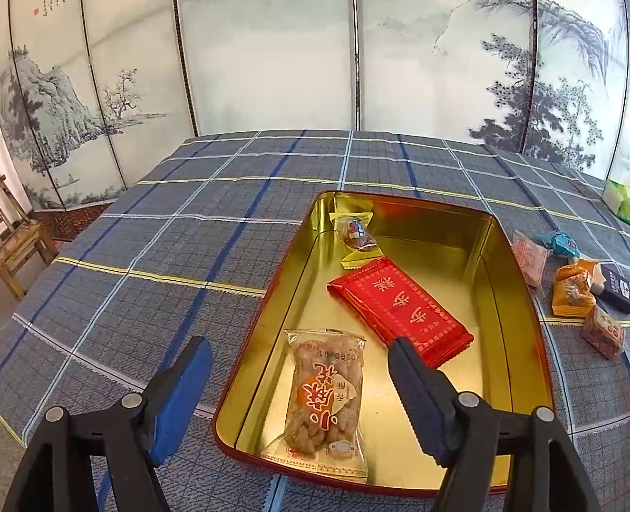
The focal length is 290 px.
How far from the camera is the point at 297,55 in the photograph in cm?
63.5

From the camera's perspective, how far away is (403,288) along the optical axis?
22.4cm

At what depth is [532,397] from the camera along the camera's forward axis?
4.93 inches

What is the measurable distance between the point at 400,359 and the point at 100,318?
263 millimetres

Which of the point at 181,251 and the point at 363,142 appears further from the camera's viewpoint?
the point at 363,142

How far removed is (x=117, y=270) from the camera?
27.1 cm

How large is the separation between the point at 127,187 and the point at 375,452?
4.377 ft

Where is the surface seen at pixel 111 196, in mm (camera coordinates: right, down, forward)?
(-936, -283, 1099)

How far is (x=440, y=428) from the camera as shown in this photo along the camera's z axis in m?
0.06

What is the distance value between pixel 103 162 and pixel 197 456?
4.275ft

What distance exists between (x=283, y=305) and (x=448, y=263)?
0.16 metres

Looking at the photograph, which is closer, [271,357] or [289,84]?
[271,357]

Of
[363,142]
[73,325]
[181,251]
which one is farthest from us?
[363,142]

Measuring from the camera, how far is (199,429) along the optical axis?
15.0 centimetres

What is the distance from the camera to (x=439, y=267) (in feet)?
0.85

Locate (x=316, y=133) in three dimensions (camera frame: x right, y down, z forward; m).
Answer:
(0.005, -0.264, 0.595)

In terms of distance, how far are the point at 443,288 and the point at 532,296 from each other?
10.0 cm

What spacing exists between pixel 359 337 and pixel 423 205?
5.52 inches

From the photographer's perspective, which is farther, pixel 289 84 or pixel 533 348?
pixel 289 84

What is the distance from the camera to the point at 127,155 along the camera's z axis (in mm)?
951

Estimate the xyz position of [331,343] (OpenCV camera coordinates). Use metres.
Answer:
(0.011, 0.056, 0.182)

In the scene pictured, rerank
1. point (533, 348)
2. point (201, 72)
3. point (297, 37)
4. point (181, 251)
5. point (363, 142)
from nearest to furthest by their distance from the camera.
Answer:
1. point (533, 348)
2. point (181, 251)
3. point (363, 142)
4. point (297, 37)
5. point (201, 72)

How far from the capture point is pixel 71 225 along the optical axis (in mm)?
1216
